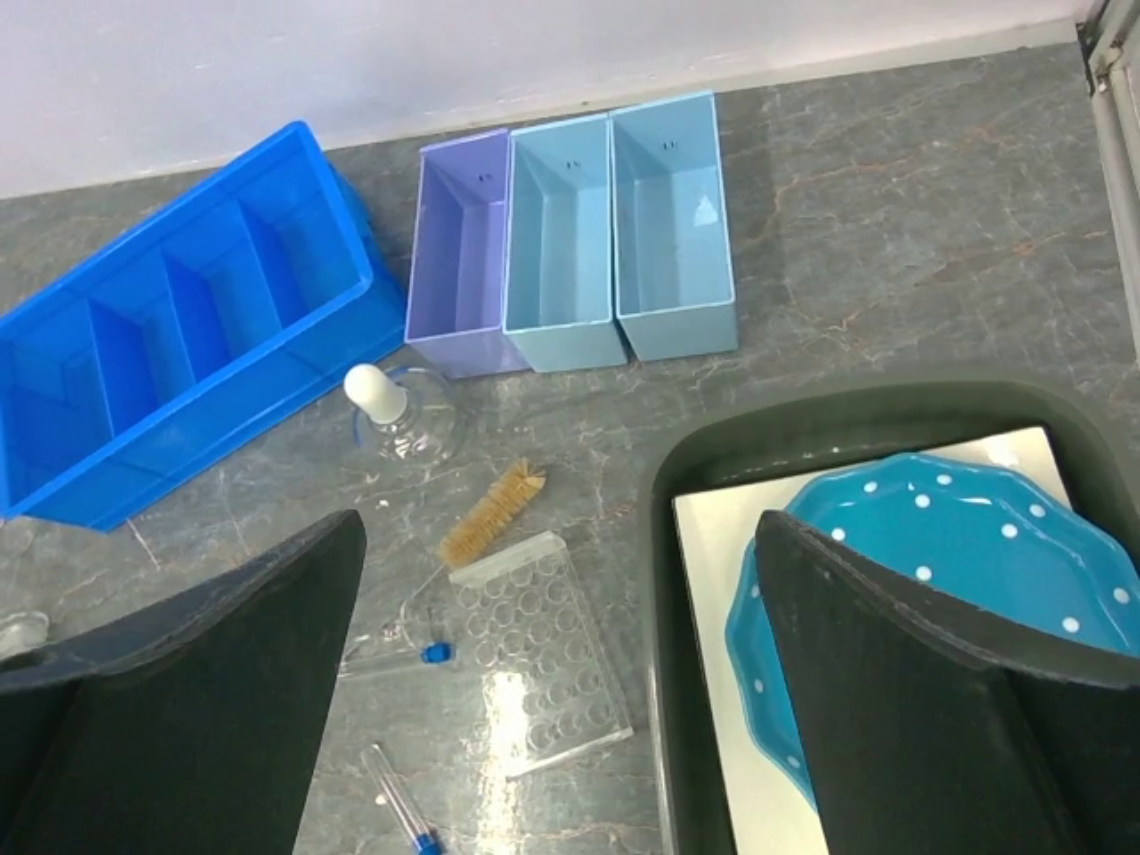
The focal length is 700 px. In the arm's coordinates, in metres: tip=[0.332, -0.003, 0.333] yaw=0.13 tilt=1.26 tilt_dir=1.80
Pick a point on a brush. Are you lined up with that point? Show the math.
Brush: at (521, 485)
Going straight down, the gripper lands at: (701, 639)
Error right in the image ≈ -0.115 m
Error up in the image ≈ 0.106 m
Image right, in the arm's axes = (cos(yaw), sin(yaw)) = (cos(0.13), sin(0.13)) = (0.992, 0.130)
Image up, in the arm's axes = (-sin(yaw), cos(yaw)) = (-0.130, 0.992)
Move = error right × image right + error up × image up = -0.115 × (0.992, 0.130) + 0.106 × (-0.130, 0.992) = (-0.128, 0.090) m
New position = tip + move = (0.332, -0.003) + (-0.128, 0.090) = (0.204, 0.087) m
Distance to move = √((-0.128)² + 0.090²) = 0.156 m
Lined up (within 0.02 m)? 0.156 ≥ 0.02, so no
